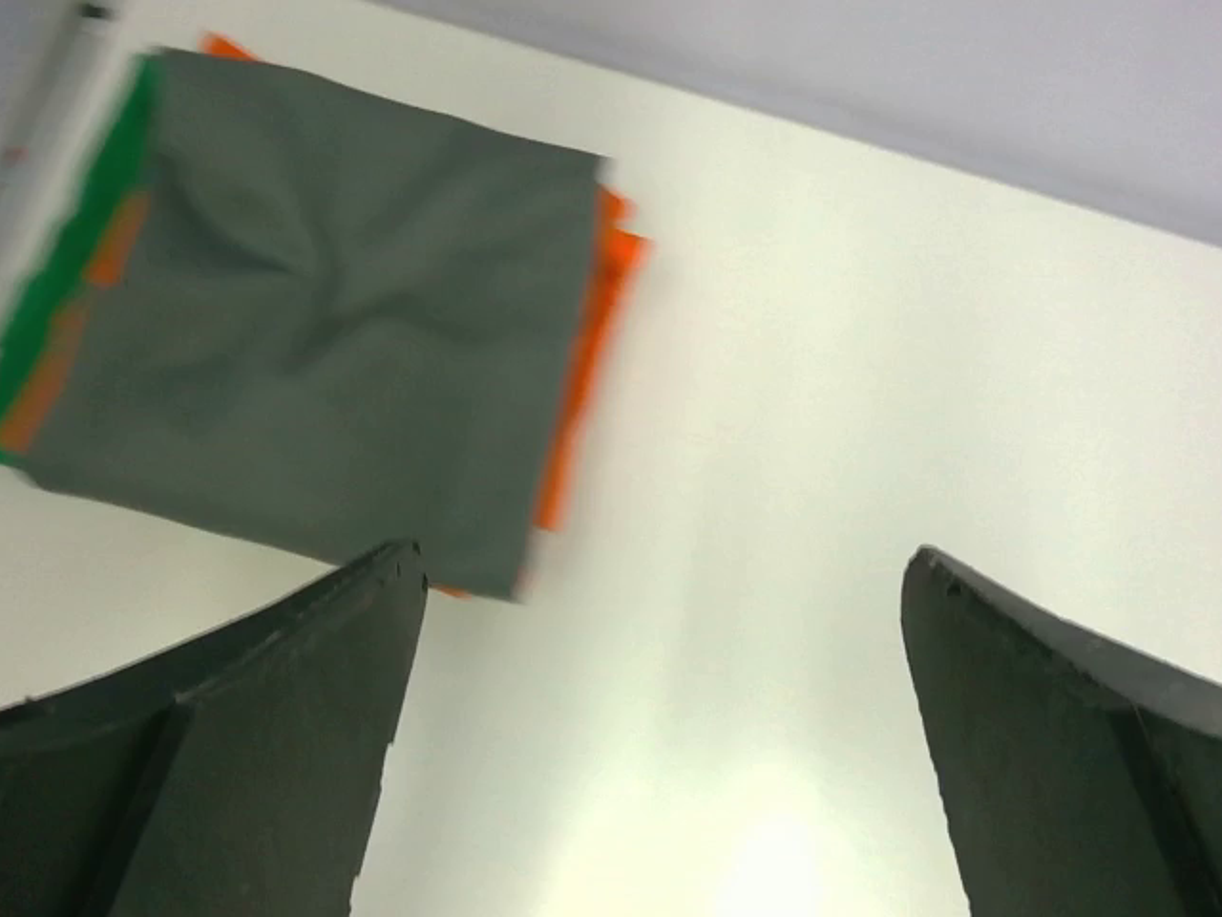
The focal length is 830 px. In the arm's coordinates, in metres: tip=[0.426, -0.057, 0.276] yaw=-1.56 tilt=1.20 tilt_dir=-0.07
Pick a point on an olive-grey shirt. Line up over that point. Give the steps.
Olive-grey shirt: pixel (317, 383)
Going straight down, the gripper lands at: (535, 668)
Offset right in the image ≈ -0.102 m
Offset up in the image ≈ 0.110 m
Image right, in the arm's axes = (cos(yaw), sin(yaw)) = (cos(-1.56), sin(-1.56)) = (0.011, -1.000)
Image up, in the arm's axes = (-sin(yaw), cos(yaw)) = (1.000, 0.011)
Move = offset right · image right + offset up · image up = -0.102 · (0.011, -1.000) + 0.110 · (1.000, 0.011) = (0.109, 0.103) m
New position = tip + move = (0.426, -0.057) + (0.109, 0.103) = (0.535, 0.046) m
Length of the move = √(0.109² + 0.103²) = 0.150 m
Lined up before moving (within 0.02 m)? 0.150 ≥ 0.02, so no
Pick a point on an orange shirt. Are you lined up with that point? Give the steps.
Orange shirt: pixel (589, 363)
Going straight down, the gripper lands at: (535, 668)
Offset right in the image ≈ 0.014 m
Offset up in the image ≈ 0.138 m
Image right, in the arm's axes = (cos(yaw), sin(yaw)) = (cos(-1.56), sin(-1.56)) = (0.011, -1.000)
Image up, in the arm's axes = (-sin(yaw), cos(yaw)) = (1.000, 0.011)
Move = offset right · image right + offset up · image up = 0.014 · (0.011, -1.000) + 0.138 · (1.000, 0.011) = (0.138, -0.012) m
New position = tip + move = (0.426, -0.057) + (0.138, -0.012) = (0.564, -0.069) m
Length of the move = √(0.138² + (-0.012)²) = 0.139 m
Lined up (within 0.02 m)? 0.139 ≥ 0.02, so no
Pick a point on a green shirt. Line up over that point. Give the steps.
Green shirt: pixel (60, 287)
Going straight down, the gripper lands at: (535, 668)
Offset right in the image ≈ -0.216 m
Offset up in the image ≈ 0.151 m
Image right, in the arm's axes = (cos(yaw), sin(yaw)) = (cos(-1.56), sin(-1.56)) = (0.011, -1.000)
Image up, in the arm's axes = (-sin(yaw), cos(yaw)) = (1.000, 0.011)
Move = offset right · image right + offset up · image up = -0.216 · (0.011, -1.000) + 0.151 · (1.000, 0.011) = (0.149, 0.218) m
New position = tip + move = (0.426, -0.057) + (0.149, 0.218) = (0.575, 0.161) m
Length of the move = √(0.149² + 0.218²) = 0.264 m
Lined up before moving (within 0.02 m)? 0.264 ≥ 0.02, so no
